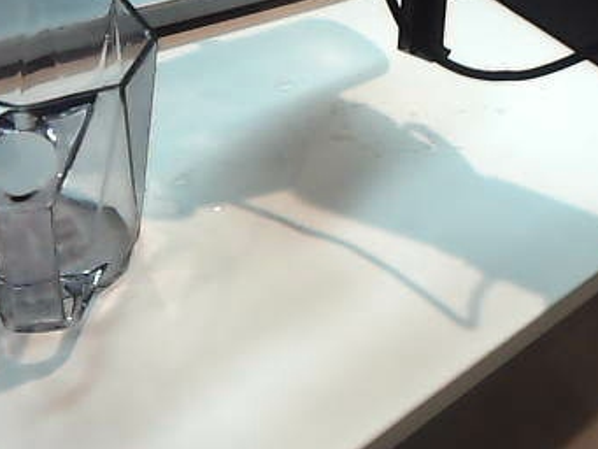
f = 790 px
Query: Compute the depth of the spot at (456,279) in camera coordinates. Answer in m. Answer in JSON.
Result: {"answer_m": 0.353}
Query: Not the pixel distance, the real one: how far is the spot at (456,279) from the spot at (500,265)? Answer in m. Answer in JSON.
Result: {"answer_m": 0.025}
Query: Give me the depth of the spot at (206,223). Answer in m. Answer in JSON.
Result: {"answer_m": 0.358}
